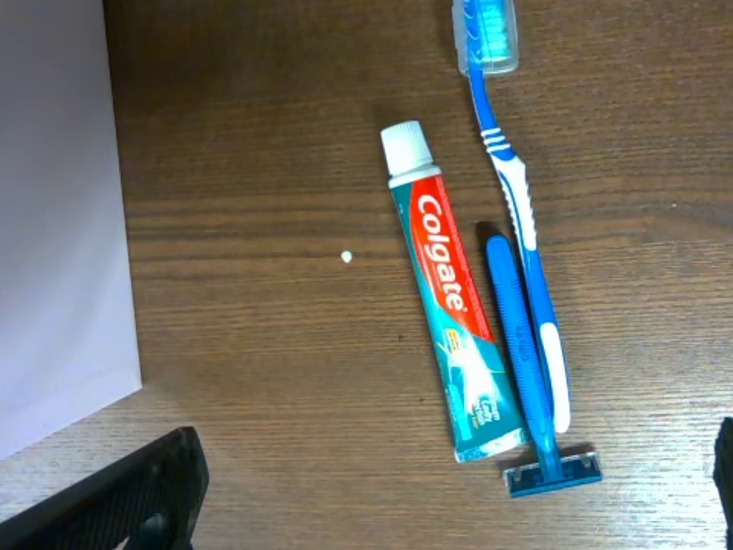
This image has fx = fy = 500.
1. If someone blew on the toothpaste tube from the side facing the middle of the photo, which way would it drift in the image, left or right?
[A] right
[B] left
[A] right
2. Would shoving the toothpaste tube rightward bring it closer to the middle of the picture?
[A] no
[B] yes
[A] no
